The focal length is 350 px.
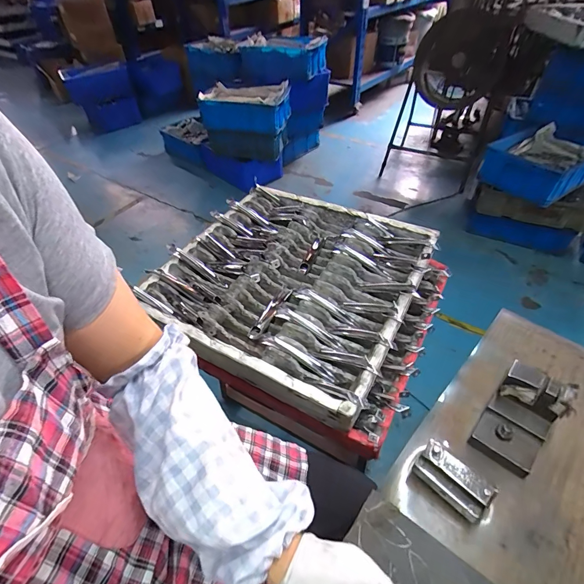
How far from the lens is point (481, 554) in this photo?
339mm

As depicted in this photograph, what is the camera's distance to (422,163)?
90.02 inches

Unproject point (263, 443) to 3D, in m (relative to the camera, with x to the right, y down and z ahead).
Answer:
(-0.042, 0.222, 0.512)

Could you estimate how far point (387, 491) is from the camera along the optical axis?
38.3 centimetres

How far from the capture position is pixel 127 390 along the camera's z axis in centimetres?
35.0

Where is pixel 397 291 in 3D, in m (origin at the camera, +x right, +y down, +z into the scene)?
(0.225, -0.002, 0.746)

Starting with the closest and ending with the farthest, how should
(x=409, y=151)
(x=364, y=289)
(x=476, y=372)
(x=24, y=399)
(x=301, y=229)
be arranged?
(x=24, y=399) → (x=476, y=372) → (x=364, y=289) → (x=301, y=229) → (x=409, y=151)

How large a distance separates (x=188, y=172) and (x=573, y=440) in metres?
2.44

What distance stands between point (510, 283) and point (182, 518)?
169.3 centimetres

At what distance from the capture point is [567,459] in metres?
0.39

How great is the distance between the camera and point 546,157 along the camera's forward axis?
1661mm

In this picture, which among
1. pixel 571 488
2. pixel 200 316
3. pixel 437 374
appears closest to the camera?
pixel 571 488

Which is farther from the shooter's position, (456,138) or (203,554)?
(456,138)

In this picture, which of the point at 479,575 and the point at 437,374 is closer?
the point at 479,575

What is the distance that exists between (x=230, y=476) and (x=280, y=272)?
57.9 cm

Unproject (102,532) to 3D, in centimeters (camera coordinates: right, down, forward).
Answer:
(-18.0, 22.8, 33.1)

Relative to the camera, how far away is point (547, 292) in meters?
1.53

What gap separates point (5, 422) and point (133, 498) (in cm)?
22.5

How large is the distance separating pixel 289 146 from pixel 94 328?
7.478 feet

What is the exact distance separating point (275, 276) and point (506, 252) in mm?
1464

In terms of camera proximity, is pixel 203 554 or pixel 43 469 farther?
pixel 203 554

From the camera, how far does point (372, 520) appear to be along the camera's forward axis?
1.202 ft

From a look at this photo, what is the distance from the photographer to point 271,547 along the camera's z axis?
28.0 centimetres
